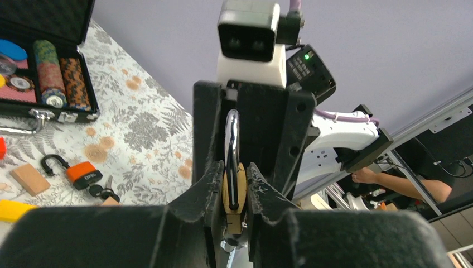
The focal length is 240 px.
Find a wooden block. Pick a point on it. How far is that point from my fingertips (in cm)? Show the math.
Where the fingertips would meet: at (234, 166), depth ≈ 14.9 cm
Wooden block: at (25, 173), depth ≈ 37.0 cm
Ahead = object depth - fingertip depth = 37.0 - 14.9 = 22.1 cm
Right of the fingertips ≈ -32.9 cm
Down from the fingertips ≈ 3.9 cm
Distance = √(ahead² + right² + down²) = √(22.1² + (-32.9)² + 3.9²) = 39.8 cm
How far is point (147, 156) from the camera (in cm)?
58.1
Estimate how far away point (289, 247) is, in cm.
3.6
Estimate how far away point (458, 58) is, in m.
0.622
